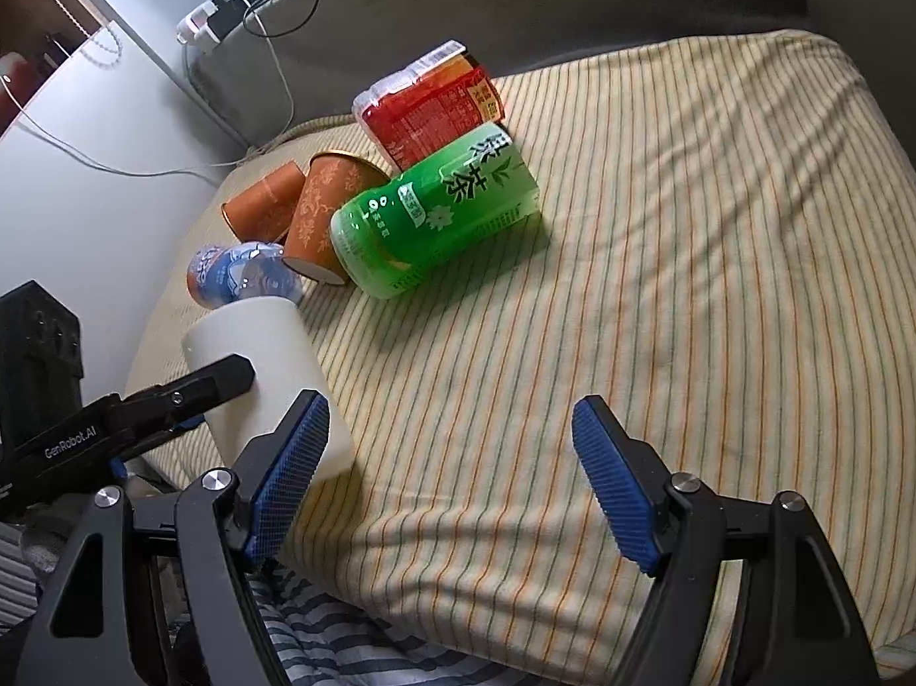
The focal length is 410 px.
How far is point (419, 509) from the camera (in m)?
0.180
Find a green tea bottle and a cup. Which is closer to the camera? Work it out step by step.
Green tea bottle: pixel (476, 187), depth: about 21.5 cm
Cup: pixel (262, 330), depth: about 18.5 cm
Comparison: 18.5 < 21.5
Answer: cup
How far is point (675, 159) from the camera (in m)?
0.214
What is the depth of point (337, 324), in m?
0.279
